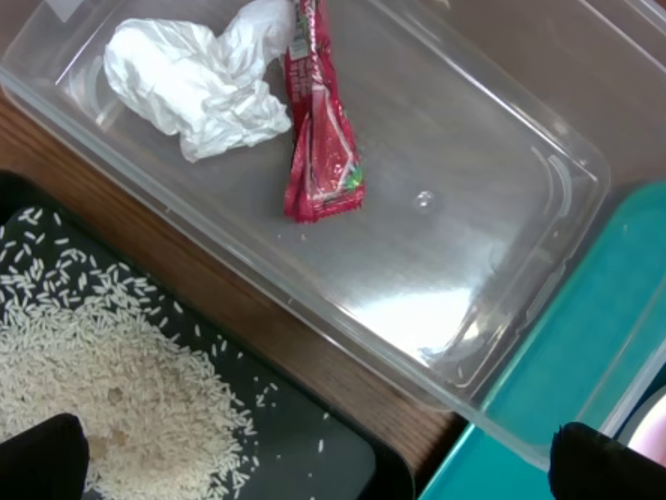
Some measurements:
the tissue sideways correction (inches)	left 2.4
gap fingertips the red wrapper (inches)	7.1
remaining stroke from the fingertips to the tissue (inches)	6.5
